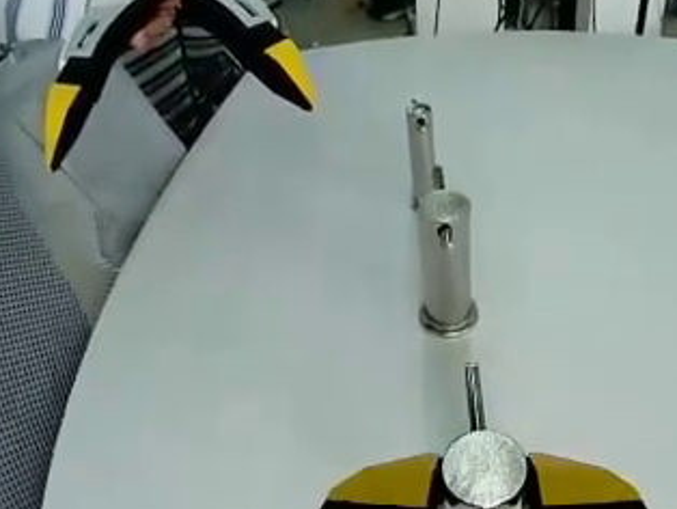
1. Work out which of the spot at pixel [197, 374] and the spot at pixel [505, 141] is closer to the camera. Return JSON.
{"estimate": "spot at pixel [197, 374]"}
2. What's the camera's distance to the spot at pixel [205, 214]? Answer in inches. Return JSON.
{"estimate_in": 12.2}
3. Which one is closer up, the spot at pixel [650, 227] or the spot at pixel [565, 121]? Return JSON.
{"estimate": "spot at pixel [650, 227]"}
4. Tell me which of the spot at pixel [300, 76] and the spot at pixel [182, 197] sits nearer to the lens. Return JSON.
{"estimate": "spot at pixel [300, 76]"}
